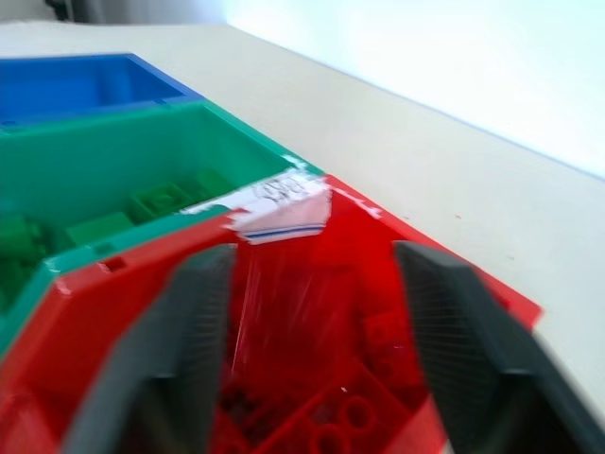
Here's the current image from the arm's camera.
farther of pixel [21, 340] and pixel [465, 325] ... pixel [21, 340]
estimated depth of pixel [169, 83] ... 301 mm
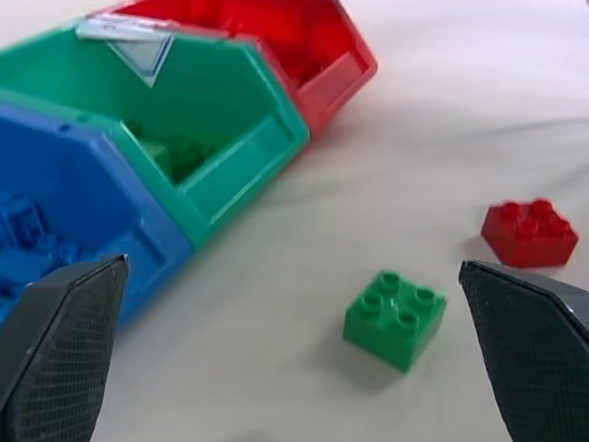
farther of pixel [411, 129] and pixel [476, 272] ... pixel [411, 129]
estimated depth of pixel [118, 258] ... 97 mm
